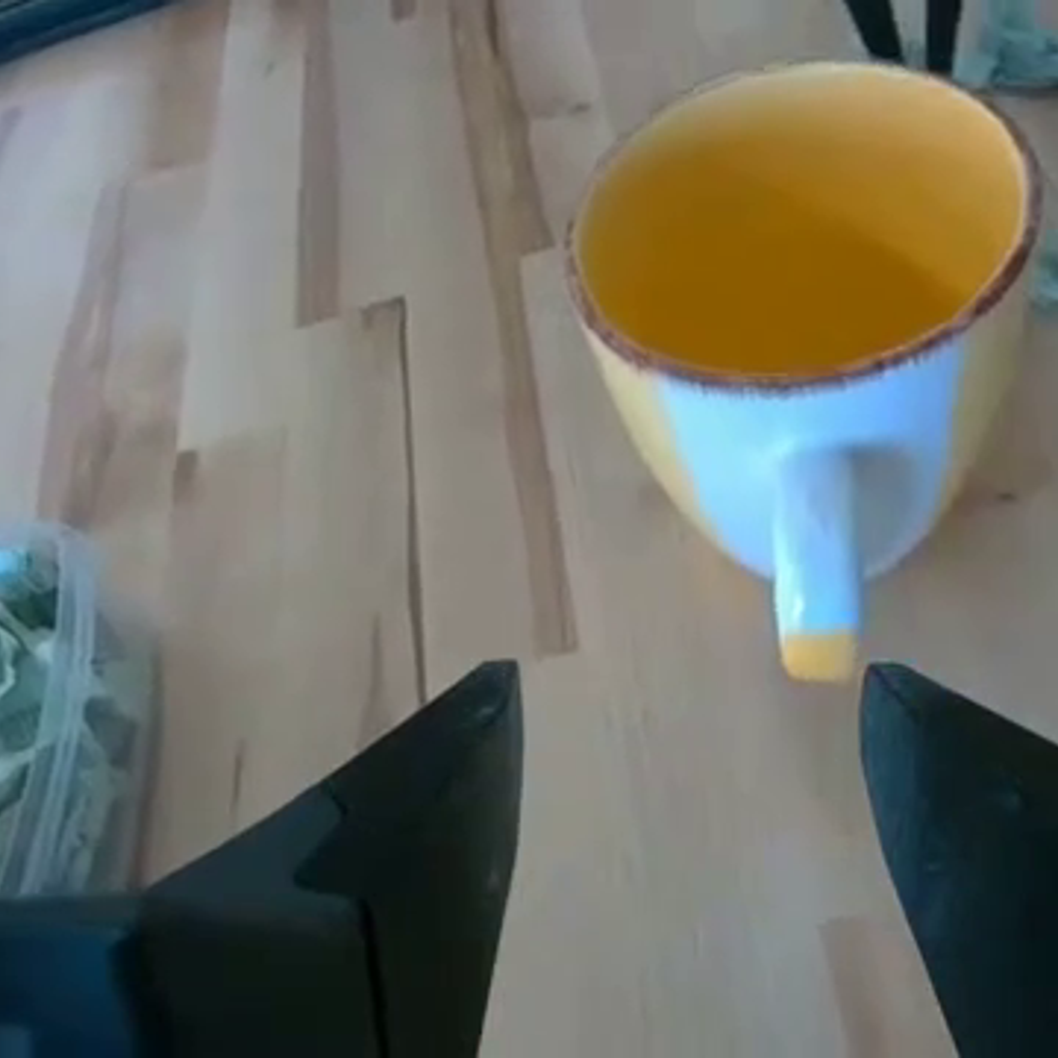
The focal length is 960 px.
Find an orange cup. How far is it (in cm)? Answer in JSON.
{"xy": [806, 280], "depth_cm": 22.0}
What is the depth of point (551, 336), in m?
0.316
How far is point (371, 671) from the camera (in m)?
0.268
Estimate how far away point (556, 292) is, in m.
0.326
